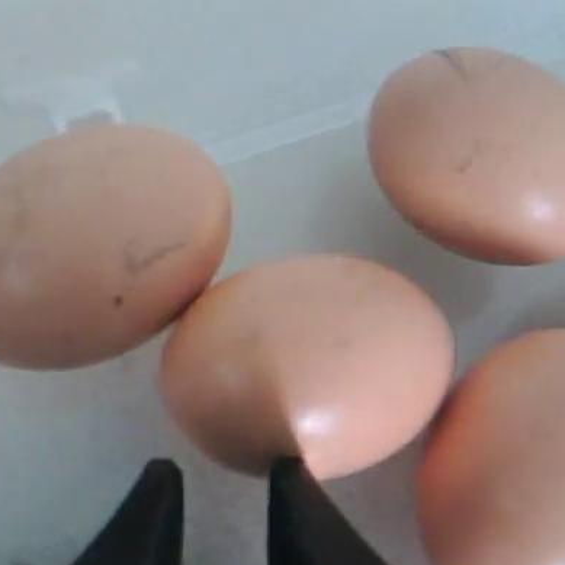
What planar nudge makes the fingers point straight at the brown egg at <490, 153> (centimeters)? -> 5.0 centimetres right / 5.3 centimetres up
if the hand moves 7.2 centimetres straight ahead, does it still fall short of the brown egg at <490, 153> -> No
